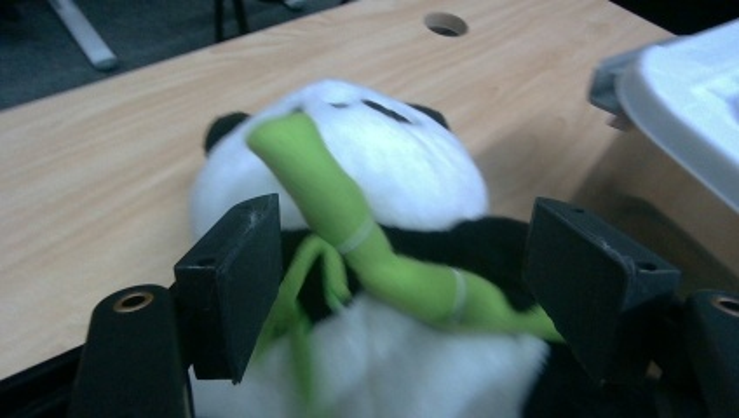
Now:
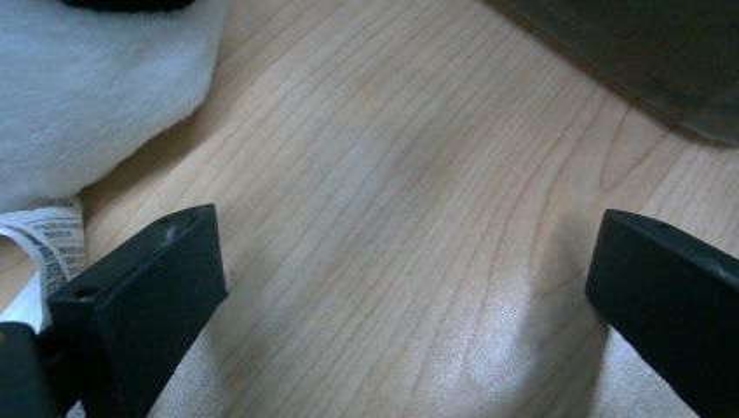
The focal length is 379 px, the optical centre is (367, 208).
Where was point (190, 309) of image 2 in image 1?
on the gripper
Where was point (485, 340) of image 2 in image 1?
out of view
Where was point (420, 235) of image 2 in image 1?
out of view
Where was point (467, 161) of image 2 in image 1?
out of view
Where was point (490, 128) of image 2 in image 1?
out of view
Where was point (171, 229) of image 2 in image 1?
on the gripper
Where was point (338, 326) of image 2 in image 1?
out of view
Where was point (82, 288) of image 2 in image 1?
on the gripper
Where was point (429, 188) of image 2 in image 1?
out of view
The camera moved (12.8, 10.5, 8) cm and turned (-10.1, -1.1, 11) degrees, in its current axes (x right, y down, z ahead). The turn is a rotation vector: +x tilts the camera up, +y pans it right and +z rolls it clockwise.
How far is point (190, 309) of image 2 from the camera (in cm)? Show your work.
In image 1: it moves with the camera, so can't triangulate
Depth: about 7.3 cm
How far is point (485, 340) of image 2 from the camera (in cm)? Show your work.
In image 1: out of view, so can't triangulate
Depth: about 9.1 cm
